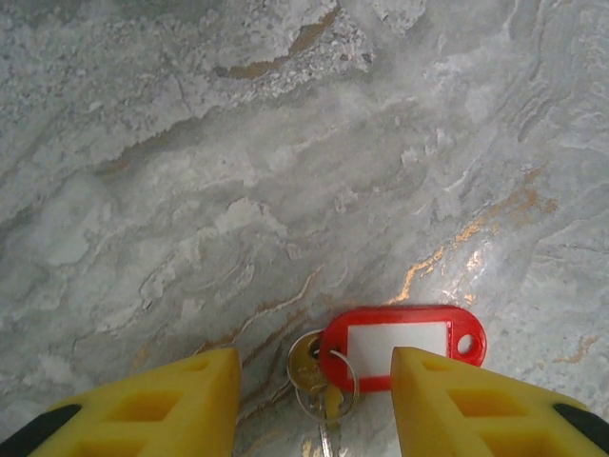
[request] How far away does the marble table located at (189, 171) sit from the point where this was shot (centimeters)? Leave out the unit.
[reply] 9.9
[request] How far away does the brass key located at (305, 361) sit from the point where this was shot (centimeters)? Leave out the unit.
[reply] 10.0
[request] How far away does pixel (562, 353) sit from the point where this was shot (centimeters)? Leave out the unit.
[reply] 11.1
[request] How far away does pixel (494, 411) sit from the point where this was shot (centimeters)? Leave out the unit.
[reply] 7.1
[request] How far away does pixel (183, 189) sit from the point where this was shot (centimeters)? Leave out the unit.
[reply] 9.8
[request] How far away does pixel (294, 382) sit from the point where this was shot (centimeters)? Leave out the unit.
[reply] 10.0
